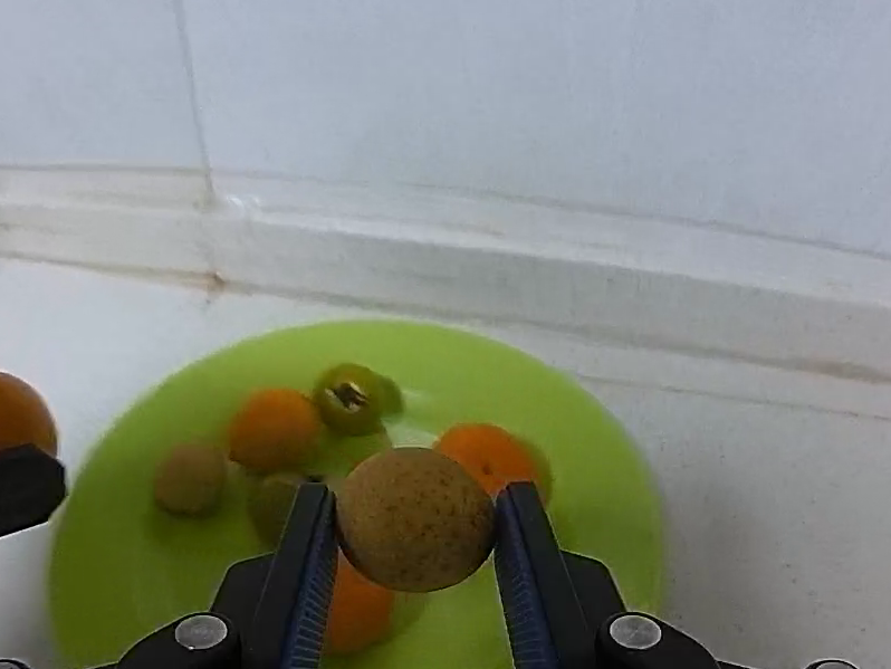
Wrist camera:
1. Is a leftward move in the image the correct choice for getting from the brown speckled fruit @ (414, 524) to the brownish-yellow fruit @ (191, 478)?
Yes.
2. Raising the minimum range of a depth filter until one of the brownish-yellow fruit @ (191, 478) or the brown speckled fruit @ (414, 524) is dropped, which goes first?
The brown speckled fruit.
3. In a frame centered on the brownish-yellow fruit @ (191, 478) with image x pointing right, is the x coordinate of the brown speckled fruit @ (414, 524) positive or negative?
Positive.
